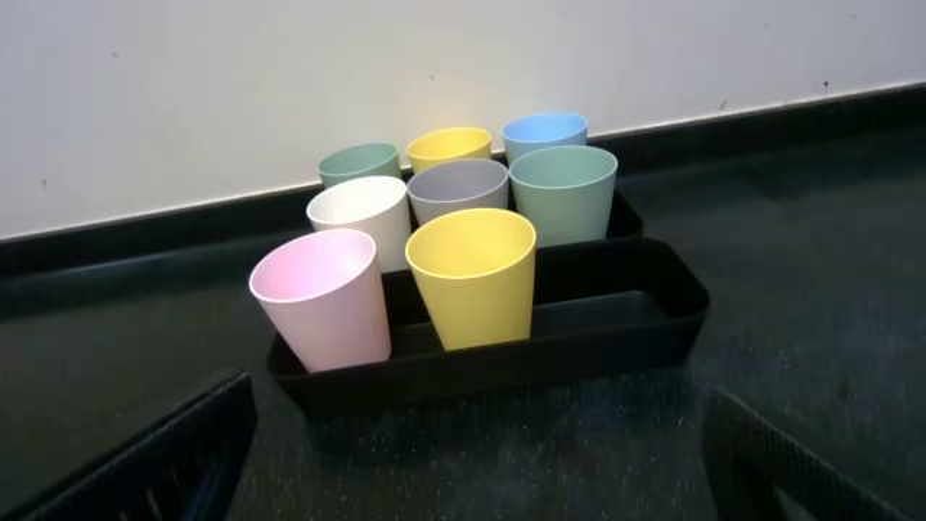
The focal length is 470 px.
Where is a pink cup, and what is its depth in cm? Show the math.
Position in the image: (324, 295)
Opposite edges: (264, 310), (382, 291)
Span in the image = √((382 - 264)² + (310 - 291)²) = 120 px
True span ≈ 6.9 cm
Depth = focal length · true span / span in the image = 470 · 6.9 / 120 = 27.0 cm
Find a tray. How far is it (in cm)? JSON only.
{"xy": [635, 326], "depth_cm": 26.5}
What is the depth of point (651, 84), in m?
0.490
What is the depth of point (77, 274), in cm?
53.8
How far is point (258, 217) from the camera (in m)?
0.528
